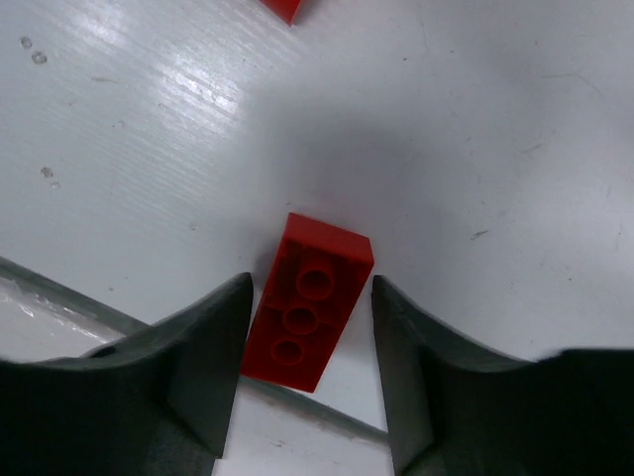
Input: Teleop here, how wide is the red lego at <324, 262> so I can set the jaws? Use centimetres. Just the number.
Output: 3.1
